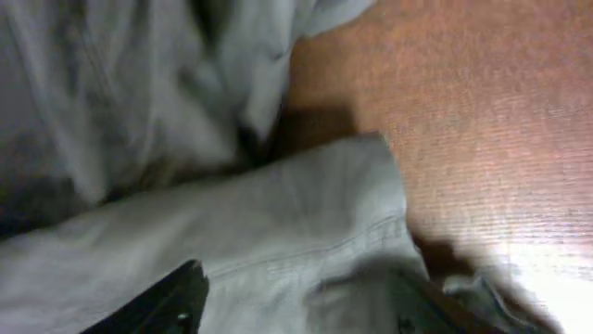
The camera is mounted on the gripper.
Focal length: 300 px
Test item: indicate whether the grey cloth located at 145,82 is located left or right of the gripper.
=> left
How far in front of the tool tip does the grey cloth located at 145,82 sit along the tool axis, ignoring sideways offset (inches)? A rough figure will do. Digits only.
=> 2
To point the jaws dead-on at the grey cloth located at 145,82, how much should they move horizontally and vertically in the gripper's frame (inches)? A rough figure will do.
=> left 2, up 2
